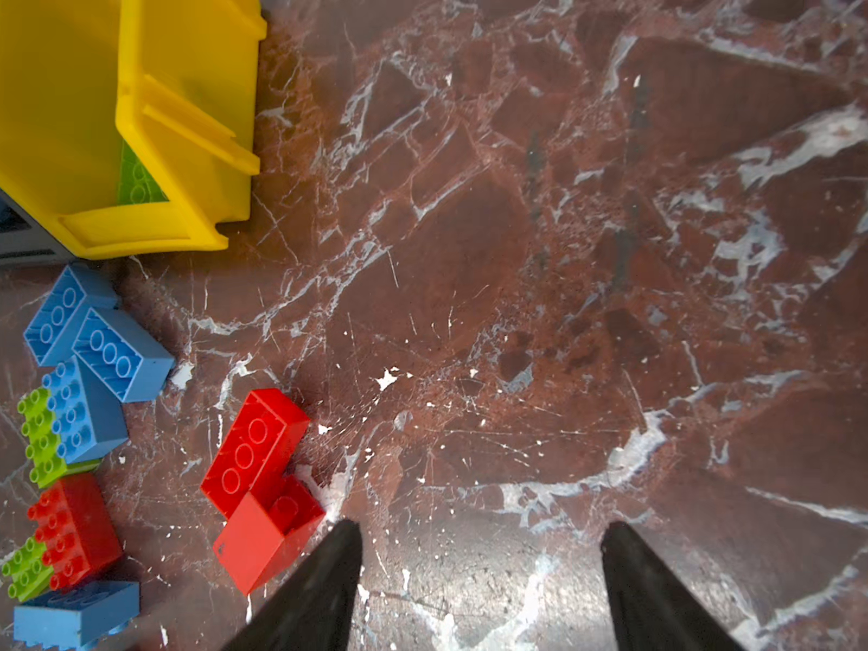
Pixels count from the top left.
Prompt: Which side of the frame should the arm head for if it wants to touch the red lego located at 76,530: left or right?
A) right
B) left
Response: B)

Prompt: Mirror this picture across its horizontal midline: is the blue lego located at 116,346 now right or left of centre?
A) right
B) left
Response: B)

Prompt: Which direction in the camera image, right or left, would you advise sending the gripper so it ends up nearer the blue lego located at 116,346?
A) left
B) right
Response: A)

